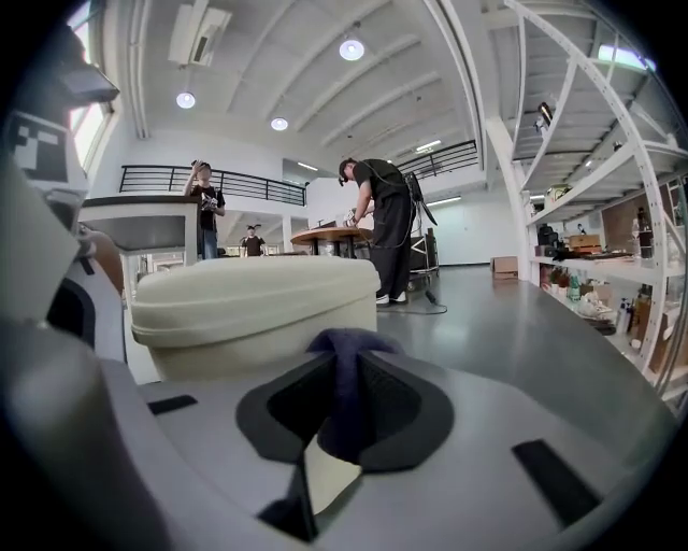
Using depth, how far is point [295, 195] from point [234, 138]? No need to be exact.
10ft
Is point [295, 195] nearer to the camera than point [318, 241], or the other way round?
point [318, 241]
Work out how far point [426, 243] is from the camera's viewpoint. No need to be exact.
8ft
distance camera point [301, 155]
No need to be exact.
19ft
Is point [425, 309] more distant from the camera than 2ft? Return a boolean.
true
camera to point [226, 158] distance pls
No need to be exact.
13ft
